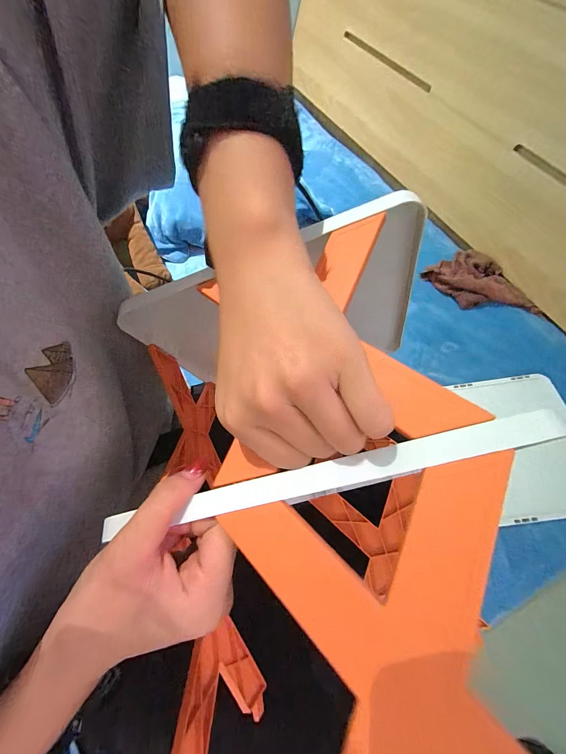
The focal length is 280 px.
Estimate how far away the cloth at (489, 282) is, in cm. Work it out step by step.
Opposite edges: (458, 251), (540, 315)
Physical span ≈ 22.5 cm
Span in the image = √((540 - 458)² + (315 - 251)²) = 104 px
Depth = focal length · physical span / span in the image = 280 · 22.5 / 104 = 60.6 cm
